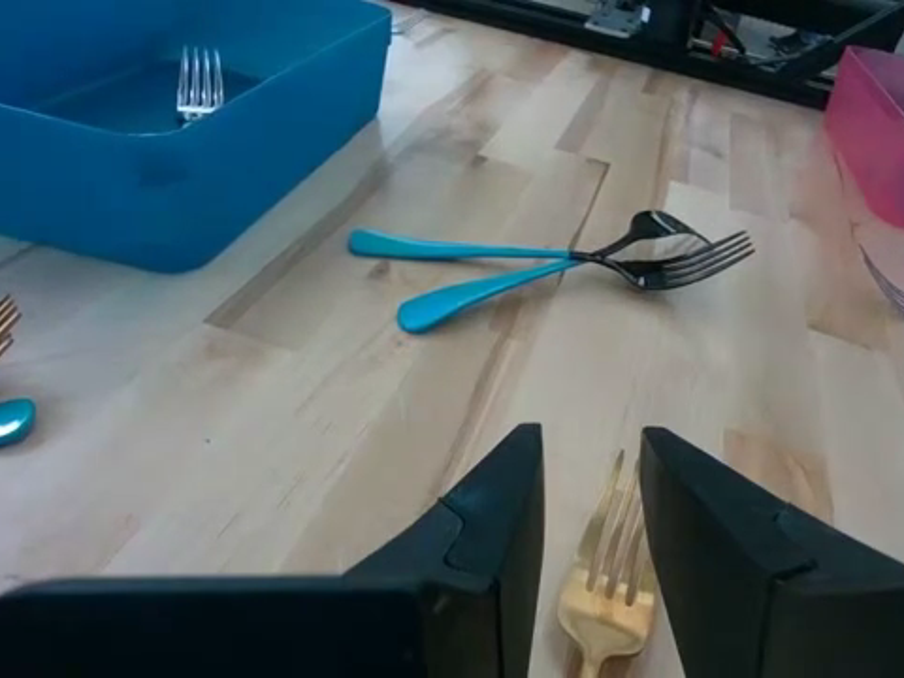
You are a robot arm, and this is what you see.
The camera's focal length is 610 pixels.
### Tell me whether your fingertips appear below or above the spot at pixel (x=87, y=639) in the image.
The fingertips appear above the spot at pixel (x=87, y=639) in the image.

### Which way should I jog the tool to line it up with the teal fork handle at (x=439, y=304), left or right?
The answer is left.

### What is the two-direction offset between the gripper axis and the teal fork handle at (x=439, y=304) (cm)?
It's 5.5 centimeters left and 2.1 centimeters down in the gripper's frame.

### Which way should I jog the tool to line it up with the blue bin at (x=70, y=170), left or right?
The answer is left.

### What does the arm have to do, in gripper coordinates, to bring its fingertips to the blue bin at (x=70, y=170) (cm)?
In the end effector's own frame, reaching the blue bin at (x=70, y=170) takes a move of 19.2 centimeters left, 3.9 centimeters up and 14.5 centimeters forward.

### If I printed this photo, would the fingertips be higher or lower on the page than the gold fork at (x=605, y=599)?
The fingertips are higher in the photo.

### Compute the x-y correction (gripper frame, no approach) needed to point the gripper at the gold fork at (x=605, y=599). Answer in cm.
The in-plane displacement from the gripper axis to the gold fork at (x=605, y=599) amounts to 1.0 centimeters right and 7.9 centimeters down.

